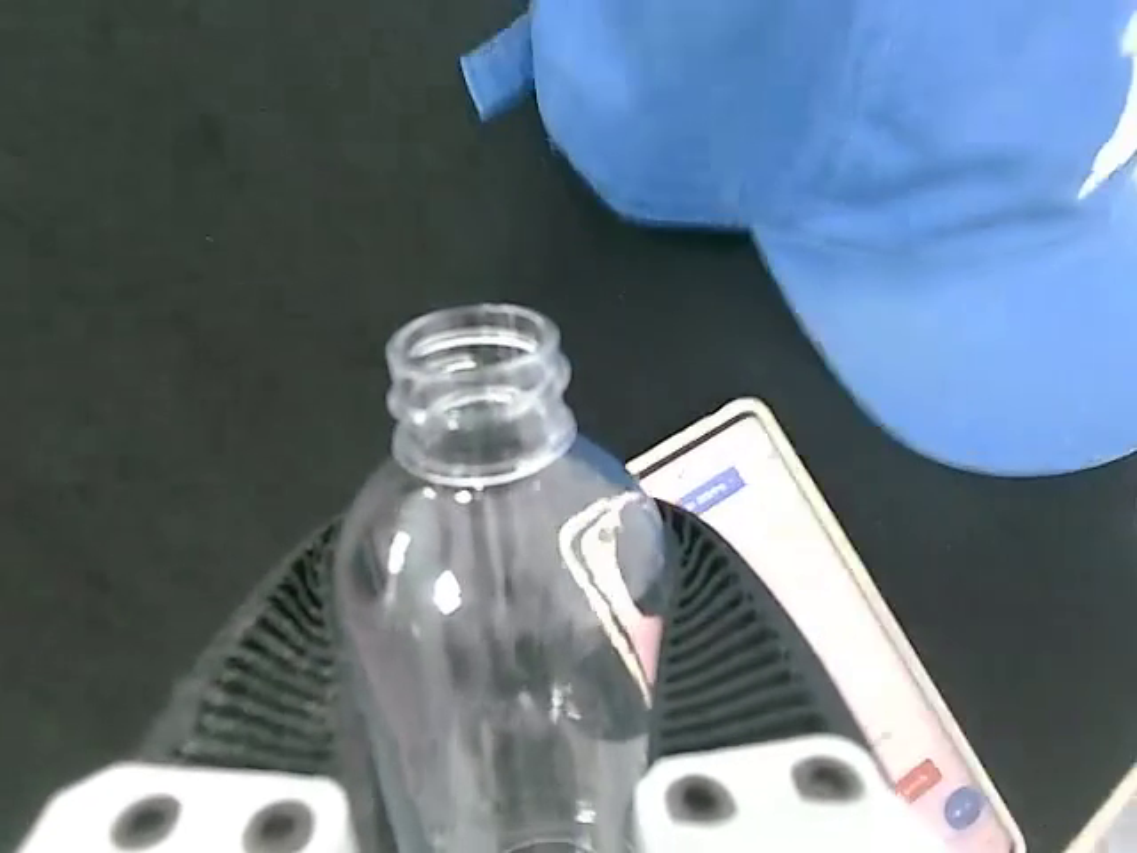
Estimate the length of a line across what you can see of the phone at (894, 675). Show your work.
Real span ≈ 15.6 cm
Edges: (689, 428), (1012, 817)
Span in the image = sqrt((1012 - 689)^2 + (817 - 428)^2) = 506 px
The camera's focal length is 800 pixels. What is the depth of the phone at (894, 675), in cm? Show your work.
Depth = focal length * real span / span in the image = 800 * 15.6 / 506 = 24.7 cm
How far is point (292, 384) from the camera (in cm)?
23.1
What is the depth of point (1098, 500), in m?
0.277
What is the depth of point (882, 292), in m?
0.268
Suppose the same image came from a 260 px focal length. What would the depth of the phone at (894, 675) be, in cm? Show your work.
Depth = focal length * real span / span in the image = 260 * 15.6 / 506 = 8.0 cm
